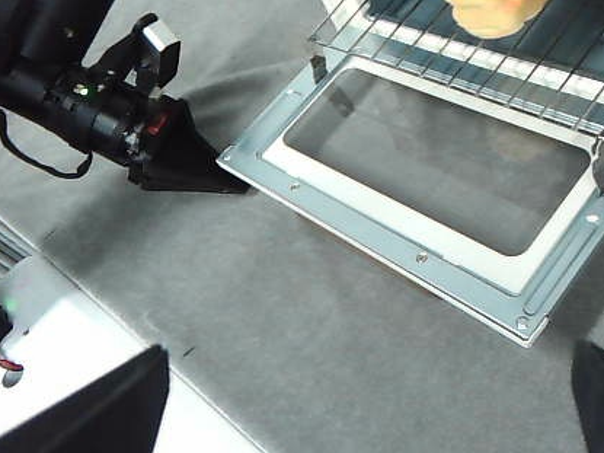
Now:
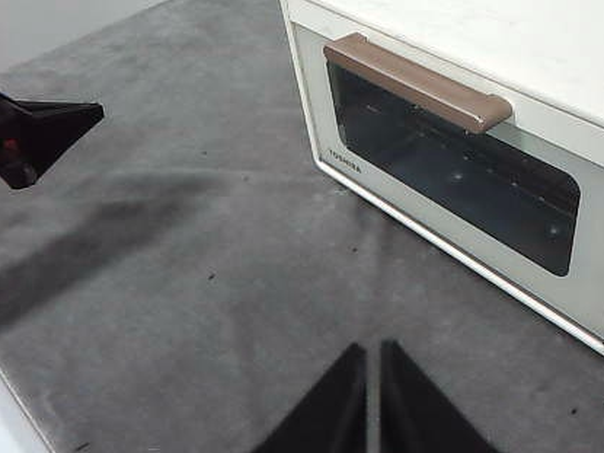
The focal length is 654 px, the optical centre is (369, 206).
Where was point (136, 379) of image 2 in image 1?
[222, 282]
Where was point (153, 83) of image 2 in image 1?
[168, 3]
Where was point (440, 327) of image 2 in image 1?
[502, 165]
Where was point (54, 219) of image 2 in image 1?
hidden
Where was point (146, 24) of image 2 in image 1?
out of view
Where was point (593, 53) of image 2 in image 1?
out of view
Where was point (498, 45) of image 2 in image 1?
out of view
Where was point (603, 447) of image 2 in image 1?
out of view
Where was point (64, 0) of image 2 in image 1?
out of view
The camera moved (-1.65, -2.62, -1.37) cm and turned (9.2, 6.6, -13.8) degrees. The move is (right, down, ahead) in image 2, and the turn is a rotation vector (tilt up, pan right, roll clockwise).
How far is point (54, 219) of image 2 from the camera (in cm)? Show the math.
Match in image 1: hidden, so can't triangulate
Depth: about 61.3 cm
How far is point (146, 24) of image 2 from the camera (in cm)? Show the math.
Match in image 1: out of view, so can't triangulate
Depth: about 88.0 cm
